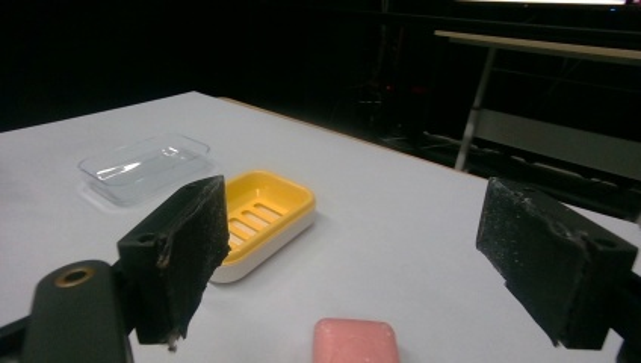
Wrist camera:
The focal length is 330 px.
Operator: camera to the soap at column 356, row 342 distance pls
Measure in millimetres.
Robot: 201 mm
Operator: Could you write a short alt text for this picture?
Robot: Two black gripper fingers reach over a white table holding a few small household items.
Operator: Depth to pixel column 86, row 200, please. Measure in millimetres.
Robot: 364 mm
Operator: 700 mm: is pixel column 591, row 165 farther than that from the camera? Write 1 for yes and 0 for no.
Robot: 1
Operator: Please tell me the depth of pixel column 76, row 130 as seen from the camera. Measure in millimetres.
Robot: 527 mm
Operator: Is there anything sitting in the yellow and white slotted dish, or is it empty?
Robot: It looks empty
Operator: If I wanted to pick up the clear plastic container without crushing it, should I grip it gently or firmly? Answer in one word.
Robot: Gently
